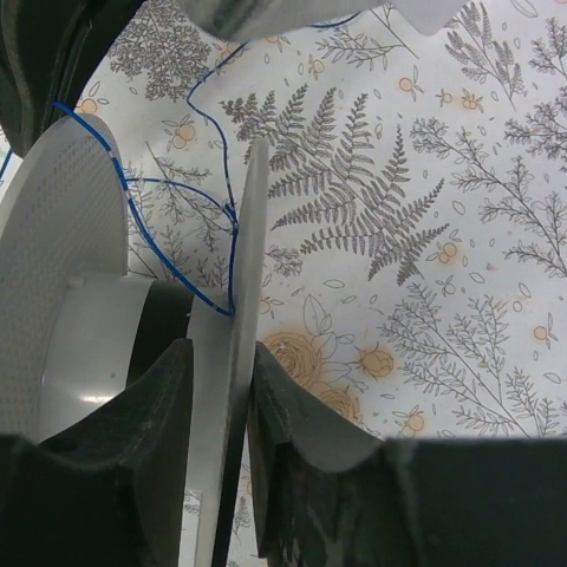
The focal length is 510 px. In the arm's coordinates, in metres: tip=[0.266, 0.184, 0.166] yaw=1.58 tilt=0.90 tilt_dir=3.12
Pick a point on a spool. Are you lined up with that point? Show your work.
Spool: pixel (71, 324)
Spot straight below the gripper: (212, 326)
Offset right in the picture ~ -0.051 m
Offset up in the picture ~ 0.007 m
Picture right, in the arm's axes = (cos(yaw), sin(yaw)) = (cos(1.58), sin(1.58)) = (-0.009, 1.000)
Picture up, in the arm's axes = (-sin(yaw), cos(yaw)) = (-1.000, -0.009)
Move = offset right * picture right + offset up * picture up = -0.051 * (-0.009, 1.000) + 0.007 * (-1.000, -0.009) = (-0.007, -0.051) m
Goal = tip + move = (0.266, 0.184) + (-0.007, -0.051) = (0.259, 0.133) m
Length of the move = sqrt((-0.007)**2 + (-0.051)**2) = 0.051 m
Lined up (within 0.02 m)? 0.051 >= 0.02, so no
